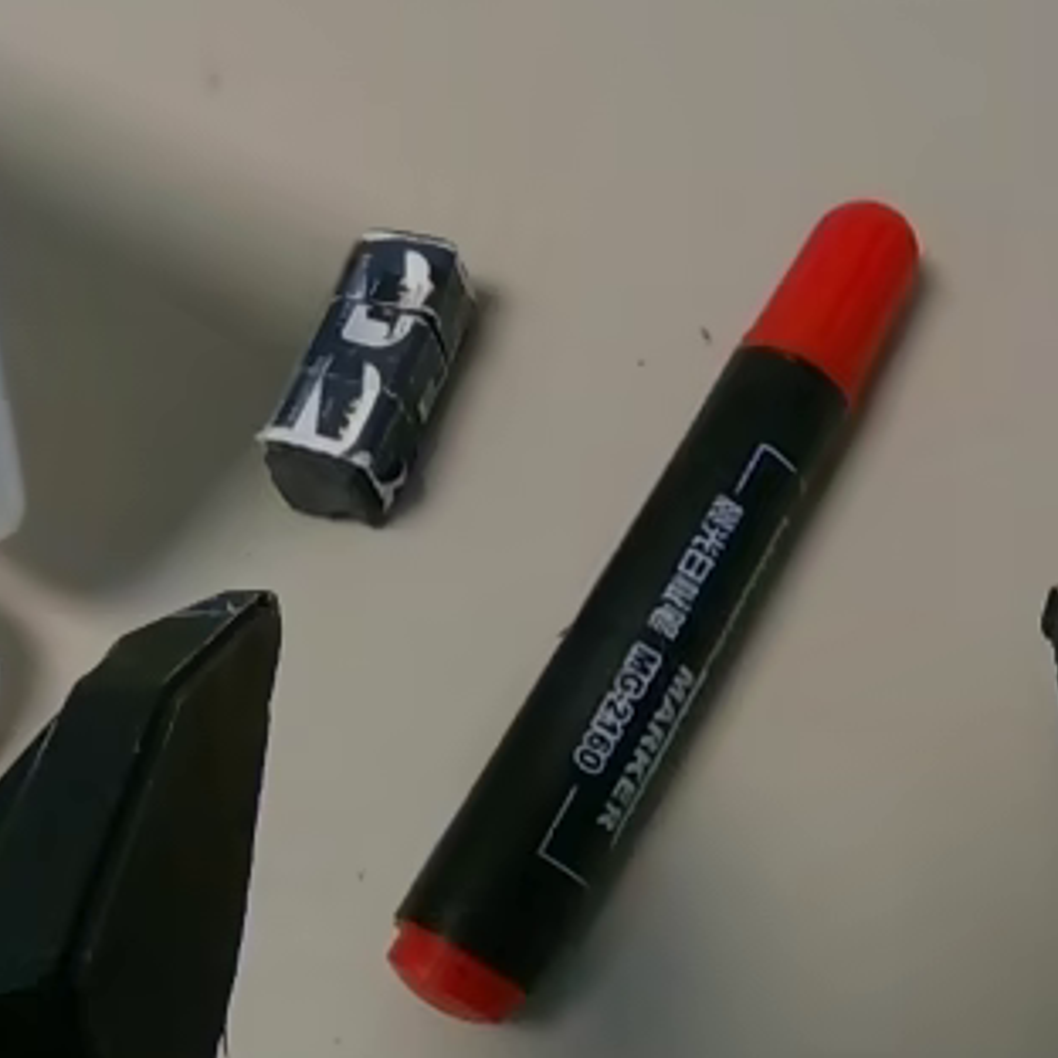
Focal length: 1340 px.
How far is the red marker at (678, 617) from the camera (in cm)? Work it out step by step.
Physical size: about 1.9 cm
Endpoints: (606, 573), (731, 649)
Apparent size = sqrt((731 - 606)^2 + (649 - 573)^2) = 146 px
Depth = focal length * physical size / apparent size = 1340 * 1.9 / 146 = 17.4 cm
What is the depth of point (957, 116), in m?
0.215
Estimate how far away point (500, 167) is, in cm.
22.4
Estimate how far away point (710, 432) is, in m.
0.178
